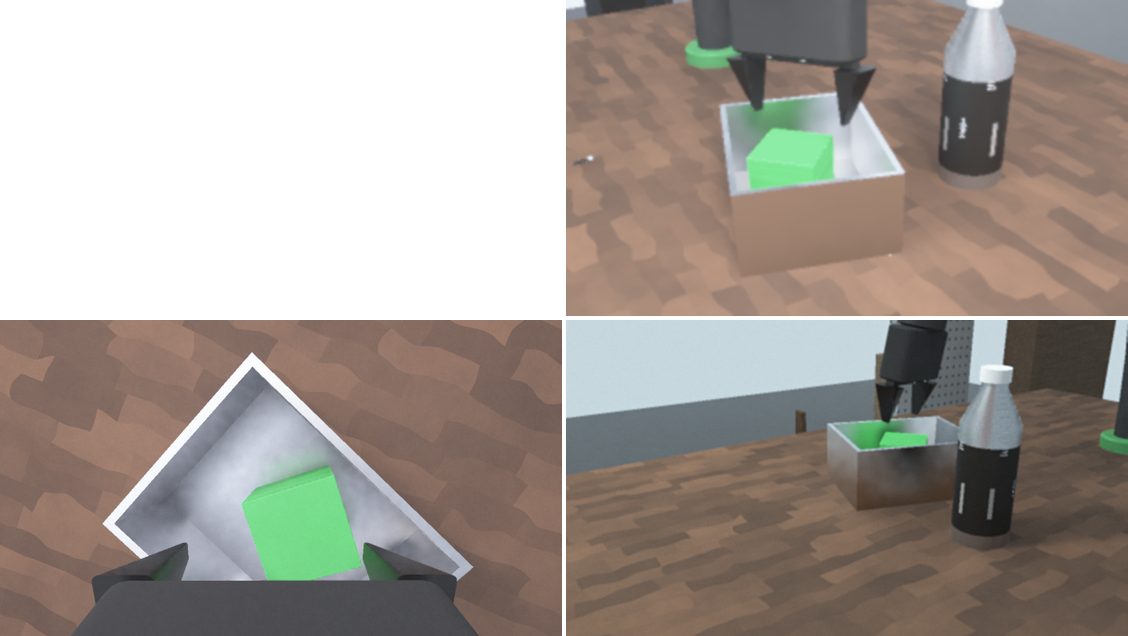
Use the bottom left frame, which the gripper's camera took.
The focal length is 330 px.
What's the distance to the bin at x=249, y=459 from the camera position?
Approx. 25.5 cm
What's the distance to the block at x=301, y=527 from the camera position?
Approx. 19.9 cm
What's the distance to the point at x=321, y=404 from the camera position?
Approx. 24.8 cm
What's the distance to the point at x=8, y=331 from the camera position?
Approx. 25.9 cm
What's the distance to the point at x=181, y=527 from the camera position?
Approx. 25.0 cm
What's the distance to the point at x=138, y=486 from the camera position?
Approx. 19.0 cm
